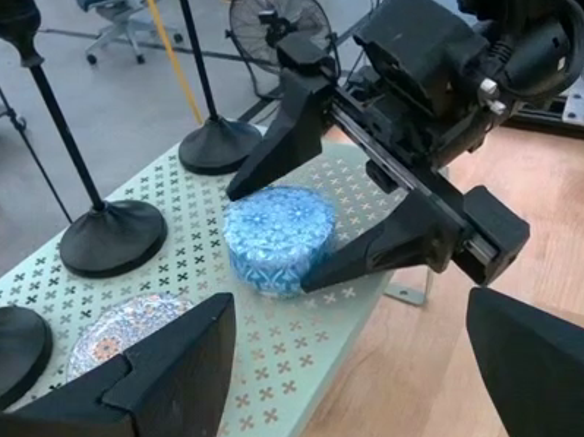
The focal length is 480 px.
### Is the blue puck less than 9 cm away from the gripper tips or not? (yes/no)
no

